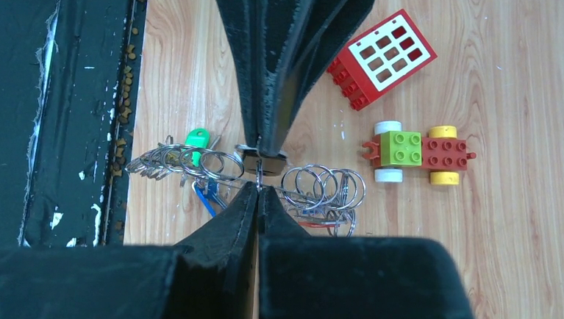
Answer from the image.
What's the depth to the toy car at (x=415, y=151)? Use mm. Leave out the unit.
296
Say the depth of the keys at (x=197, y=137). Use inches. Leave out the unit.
12
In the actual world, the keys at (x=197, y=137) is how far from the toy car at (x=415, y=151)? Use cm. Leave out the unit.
21
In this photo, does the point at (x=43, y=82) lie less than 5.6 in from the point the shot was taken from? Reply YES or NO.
NO
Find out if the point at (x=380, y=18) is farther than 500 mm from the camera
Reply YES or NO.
NO
